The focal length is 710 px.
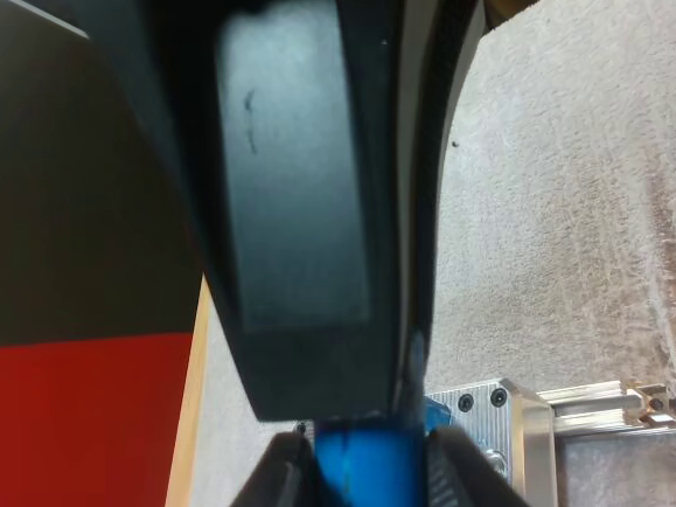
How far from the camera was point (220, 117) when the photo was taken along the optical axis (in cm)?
7.9

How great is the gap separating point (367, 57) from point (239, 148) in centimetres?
1.7

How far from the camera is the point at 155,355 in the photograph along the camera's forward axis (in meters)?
1.07

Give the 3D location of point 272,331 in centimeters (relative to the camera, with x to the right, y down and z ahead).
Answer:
(-0.8, 0.9, 8.3)

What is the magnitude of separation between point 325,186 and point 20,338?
38.04 inches

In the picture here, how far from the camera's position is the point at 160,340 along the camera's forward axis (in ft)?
3.56

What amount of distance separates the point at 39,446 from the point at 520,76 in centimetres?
75.0

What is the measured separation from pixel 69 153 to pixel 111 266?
179mm

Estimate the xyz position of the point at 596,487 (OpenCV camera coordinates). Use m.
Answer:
(0.139, 0.126, 0.383)

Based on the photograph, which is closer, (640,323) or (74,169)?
(640,323)

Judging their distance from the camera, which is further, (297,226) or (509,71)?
(509,71)

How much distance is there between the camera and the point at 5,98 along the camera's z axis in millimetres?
1016

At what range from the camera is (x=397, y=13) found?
0.235ft

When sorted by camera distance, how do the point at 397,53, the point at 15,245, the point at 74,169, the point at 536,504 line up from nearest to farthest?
the point at 397,53 < the point at 536,504 < the point at 15,245 < the point at 74,169

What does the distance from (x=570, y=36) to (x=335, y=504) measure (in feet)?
1.66

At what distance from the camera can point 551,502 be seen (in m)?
0.37

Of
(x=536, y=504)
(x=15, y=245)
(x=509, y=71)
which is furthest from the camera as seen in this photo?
(x=15, y=245)

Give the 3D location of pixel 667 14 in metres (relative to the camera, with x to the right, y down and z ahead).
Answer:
(0.215, -0.156, 0.469)

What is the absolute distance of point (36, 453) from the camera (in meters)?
0.92

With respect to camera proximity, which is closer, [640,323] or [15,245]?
[640,323]

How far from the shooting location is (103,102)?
44.49 inches

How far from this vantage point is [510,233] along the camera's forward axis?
0.49m

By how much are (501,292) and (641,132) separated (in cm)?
13.4
